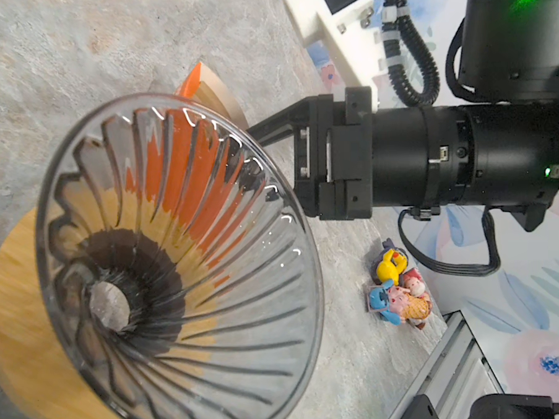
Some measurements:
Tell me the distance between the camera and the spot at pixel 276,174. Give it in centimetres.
17.7cm.

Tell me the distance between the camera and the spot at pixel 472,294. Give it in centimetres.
65.4cm.

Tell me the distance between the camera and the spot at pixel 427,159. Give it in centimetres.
23.7cm.

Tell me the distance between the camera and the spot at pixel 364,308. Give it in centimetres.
48.9cm.

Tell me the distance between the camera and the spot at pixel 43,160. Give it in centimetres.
29.0cm.

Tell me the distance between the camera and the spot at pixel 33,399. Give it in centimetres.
14.0cm.

